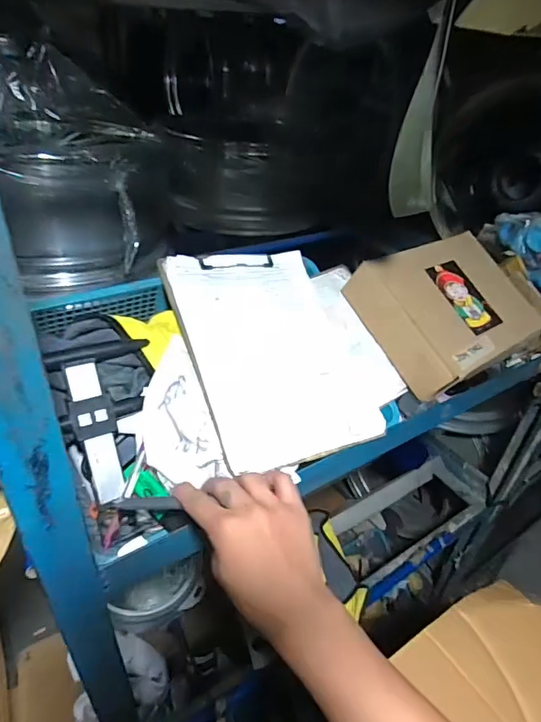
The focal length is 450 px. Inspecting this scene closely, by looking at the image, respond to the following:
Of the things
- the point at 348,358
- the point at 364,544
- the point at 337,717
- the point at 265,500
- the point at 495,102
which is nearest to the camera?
the point at 337,717

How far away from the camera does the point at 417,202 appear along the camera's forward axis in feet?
1.431

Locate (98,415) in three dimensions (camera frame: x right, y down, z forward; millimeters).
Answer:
(-186, 58, 483)

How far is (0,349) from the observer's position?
0.251 meters

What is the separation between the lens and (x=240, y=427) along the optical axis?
1.680ft

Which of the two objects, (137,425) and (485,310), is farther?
(485,310)

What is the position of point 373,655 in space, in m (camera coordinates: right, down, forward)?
(0.073, 0.210, 0.319)

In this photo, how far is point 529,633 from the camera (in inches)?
21.02

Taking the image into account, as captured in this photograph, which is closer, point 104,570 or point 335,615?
point 335,615

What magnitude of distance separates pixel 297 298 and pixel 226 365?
0.169 meters

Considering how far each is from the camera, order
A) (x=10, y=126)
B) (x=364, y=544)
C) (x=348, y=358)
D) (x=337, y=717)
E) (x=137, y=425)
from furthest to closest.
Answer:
(x=364, y=544)
(x=10, y=126)
(x=348, y=358)
(x=137, y=425)
(x=337, y=717)

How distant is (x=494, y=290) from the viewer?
744 millimetres

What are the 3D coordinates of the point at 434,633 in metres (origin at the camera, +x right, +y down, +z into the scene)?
(0.194, 0.323, 0.531)

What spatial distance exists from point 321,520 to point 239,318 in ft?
2.318

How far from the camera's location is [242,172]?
4.061 feet

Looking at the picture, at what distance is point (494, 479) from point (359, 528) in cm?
65.7

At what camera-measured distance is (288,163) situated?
125.3 centimetres

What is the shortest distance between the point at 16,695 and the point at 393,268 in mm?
1548

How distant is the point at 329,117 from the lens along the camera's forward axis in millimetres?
1204

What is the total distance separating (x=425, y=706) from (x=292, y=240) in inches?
47.20

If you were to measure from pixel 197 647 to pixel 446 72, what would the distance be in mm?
1687

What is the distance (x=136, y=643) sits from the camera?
0.831m

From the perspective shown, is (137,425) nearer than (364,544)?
Yes
